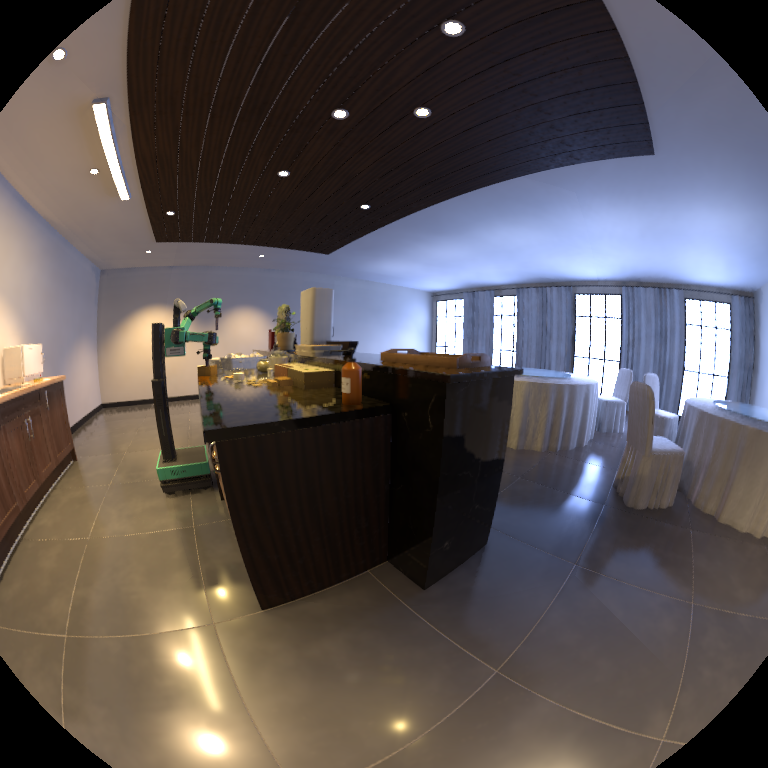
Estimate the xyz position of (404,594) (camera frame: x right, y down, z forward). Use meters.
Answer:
(0.095, 0.971, 1.055)

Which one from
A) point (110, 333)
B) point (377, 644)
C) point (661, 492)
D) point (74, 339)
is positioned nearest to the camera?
point (377, 644)

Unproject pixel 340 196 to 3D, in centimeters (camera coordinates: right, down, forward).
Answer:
(-46.1, -198.6, 252.5)

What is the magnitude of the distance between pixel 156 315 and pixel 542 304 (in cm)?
826.6

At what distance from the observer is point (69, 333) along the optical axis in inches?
87.62

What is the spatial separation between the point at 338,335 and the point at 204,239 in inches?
155.69

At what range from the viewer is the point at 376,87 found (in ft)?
3.311

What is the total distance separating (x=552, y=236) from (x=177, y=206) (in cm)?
468.3

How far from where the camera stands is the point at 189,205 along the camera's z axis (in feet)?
7.078

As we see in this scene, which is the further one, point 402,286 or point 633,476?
point 402,286

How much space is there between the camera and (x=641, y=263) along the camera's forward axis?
2971mm

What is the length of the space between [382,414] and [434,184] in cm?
237.2

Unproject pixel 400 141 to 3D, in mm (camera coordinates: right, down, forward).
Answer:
(125, -1830, 1587)

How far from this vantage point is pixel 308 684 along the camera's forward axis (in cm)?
55.5

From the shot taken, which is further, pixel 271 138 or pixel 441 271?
pixel 441 271

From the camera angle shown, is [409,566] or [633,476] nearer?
[409,566]

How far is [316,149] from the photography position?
1657mm

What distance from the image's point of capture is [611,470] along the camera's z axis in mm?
2081

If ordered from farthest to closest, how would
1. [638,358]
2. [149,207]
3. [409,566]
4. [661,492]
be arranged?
[638,358] > [149,207] > [661,492] > [409,566]

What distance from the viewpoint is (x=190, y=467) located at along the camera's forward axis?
170.4cm

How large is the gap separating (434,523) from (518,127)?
7.959 feet

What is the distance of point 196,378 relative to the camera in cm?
482.4

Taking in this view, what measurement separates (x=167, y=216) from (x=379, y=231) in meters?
2.858
